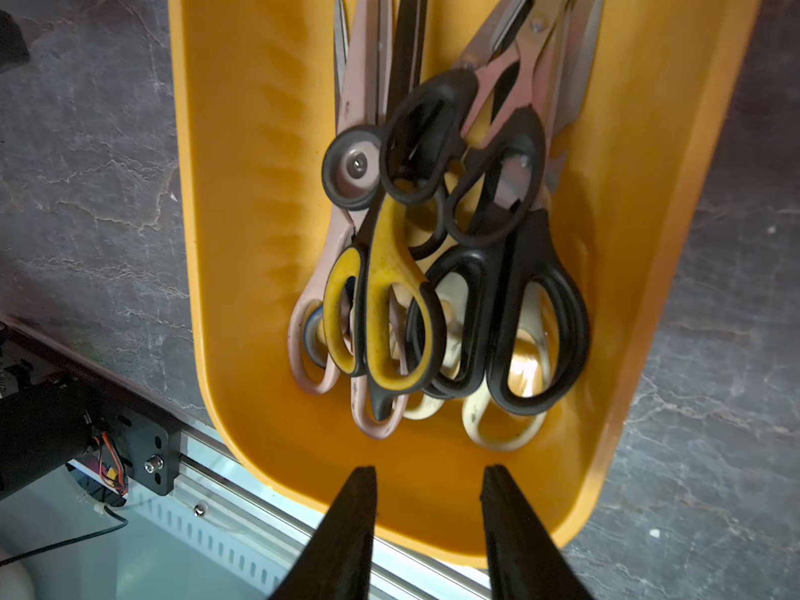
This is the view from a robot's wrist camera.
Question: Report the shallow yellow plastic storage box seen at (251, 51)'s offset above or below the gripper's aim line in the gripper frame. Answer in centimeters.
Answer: In the end effector's frame, the vertical correction needed to align with the shallow yellow plastic storage box seen at (251, 51) is 11.0 cm up.

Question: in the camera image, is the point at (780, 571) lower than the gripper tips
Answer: Yes.

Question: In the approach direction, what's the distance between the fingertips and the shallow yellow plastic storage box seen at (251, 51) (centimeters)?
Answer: Approximately 9.8 cm.

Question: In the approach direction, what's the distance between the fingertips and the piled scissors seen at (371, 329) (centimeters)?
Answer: Approximately 6.0 cm.

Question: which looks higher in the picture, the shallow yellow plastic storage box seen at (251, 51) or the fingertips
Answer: In the picture, the shallow yellow plastic storage box seen at (251, 51) appears higher than the fingertips.

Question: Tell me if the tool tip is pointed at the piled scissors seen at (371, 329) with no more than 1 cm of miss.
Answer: no

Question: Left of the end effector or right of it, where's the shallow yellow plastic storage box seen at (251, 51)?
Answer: For the shallow yellow plastic storage box seen at (251, 51), it's left.

